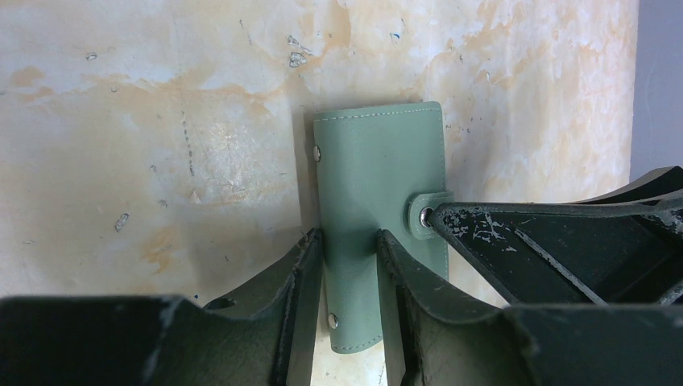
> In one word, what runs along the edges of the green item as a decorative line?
Stitching
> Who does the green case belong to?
Can't tell from the photo.
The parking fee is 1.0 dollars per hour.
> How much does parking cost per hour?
1.0 dollars
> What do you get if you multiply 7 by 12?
Multiplying 7 by 12 gives 84.
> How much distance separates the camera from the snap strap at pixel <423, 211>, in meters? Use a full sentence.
Looking through the camera, the snap strap at pixel <423, 211> is about 0.166 m away.
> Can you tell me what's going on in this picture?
A dark gripper is reaching over a stained, pale surface toward a green case with a small fastened strap.
